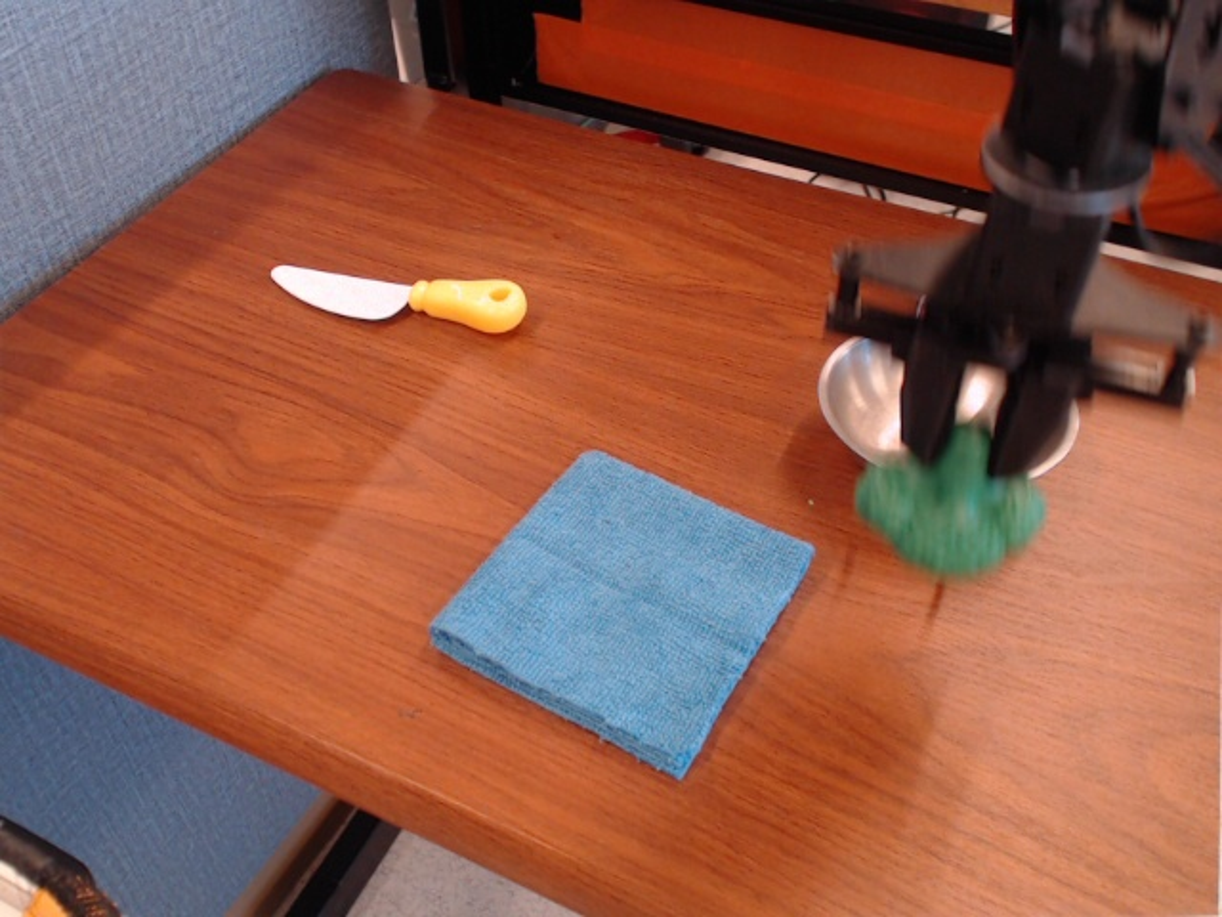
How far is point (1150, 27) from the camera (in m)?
0.26
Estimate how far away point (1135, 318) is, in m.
0.31
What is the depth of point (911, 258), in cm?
32.8
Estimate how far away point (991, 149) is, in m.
0.29
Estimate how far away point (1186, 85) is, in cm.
25.0
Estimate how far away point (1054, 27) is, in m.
0.26
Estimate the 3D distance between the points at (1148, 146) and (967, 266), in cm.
6.6
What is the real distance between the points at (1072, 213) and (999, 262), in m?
0.03
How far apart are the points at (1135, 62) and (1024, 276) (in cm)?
6.5
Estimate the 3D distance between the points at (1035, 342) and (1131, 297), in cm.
2.8
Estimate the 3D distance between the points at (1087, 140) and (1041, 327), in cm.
5.9
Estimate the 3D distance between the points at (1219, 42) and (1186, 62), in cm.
1.5
